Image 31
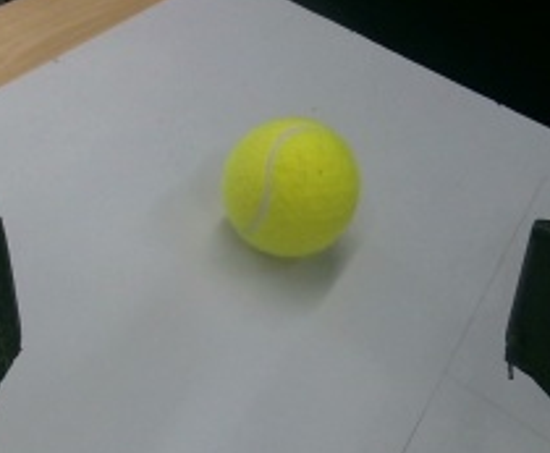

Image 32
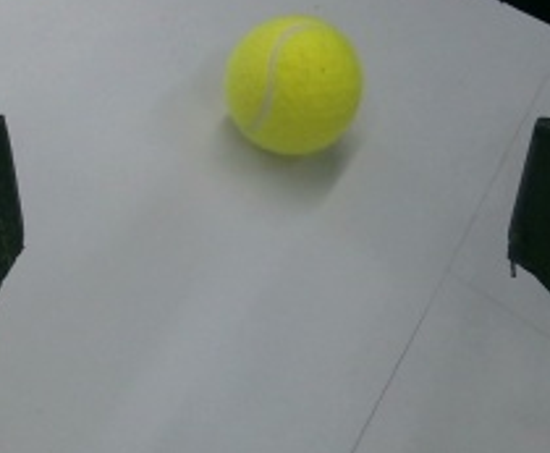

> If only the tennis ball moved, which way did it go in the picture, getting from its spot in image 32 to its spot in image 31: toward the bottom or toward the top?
toward the bottom
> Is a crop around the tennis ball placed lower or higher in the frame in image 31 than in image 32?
lower
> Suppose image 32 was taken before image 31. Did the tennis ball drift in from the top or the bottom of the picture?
the top
